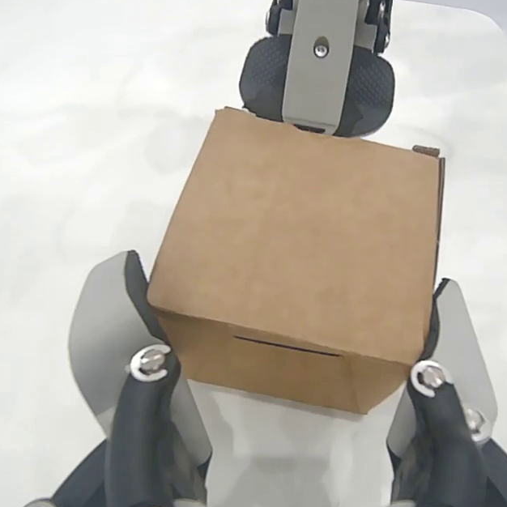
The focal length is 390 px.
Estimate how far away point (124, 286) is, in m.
0.10
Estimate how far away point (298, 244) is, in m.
0.11
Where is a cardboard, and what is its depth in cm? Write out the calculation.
Position in the image: (291, 283)
Endpoints: (166, 233), (430, 294)
Size in the image = sqrt((430 - 166)^2 + (294 - 233)^2) = 271 px
Physical size: about 7.9 cm
Distance from the camera = focal length * physical size / size in the image = 390 * 7.9 / 271 = 11.4 cm
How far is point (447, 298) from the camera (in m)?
0.12
